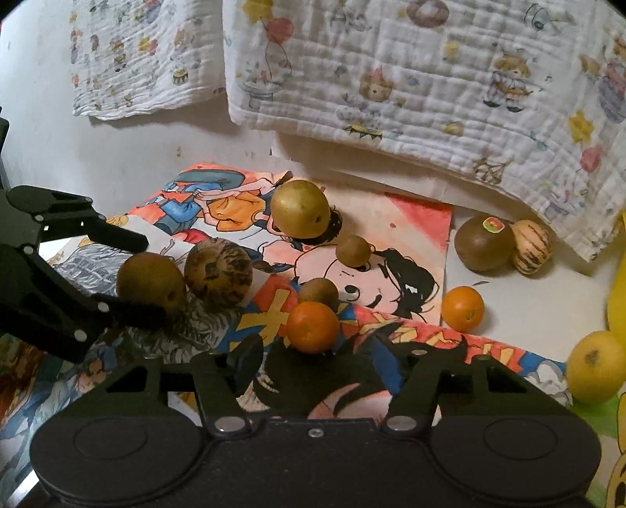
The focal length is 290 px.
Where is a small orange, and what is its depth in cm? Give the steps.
Position in the image: (312, 321)
Edge pixels: (286, 322), (338, 332)
Size in the image = sqrt((338 - 286)**2 + (332 - 322)**2) = 53 px
Real size ~ 3.3 cm
Depth = focal length * real size / size in the image = 290 * 3.3 / 53 = 18.1 cm
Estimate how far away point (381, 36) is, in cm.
19.0
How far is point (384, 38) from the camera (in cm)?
19.1
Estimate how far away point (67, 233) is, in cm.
15.7
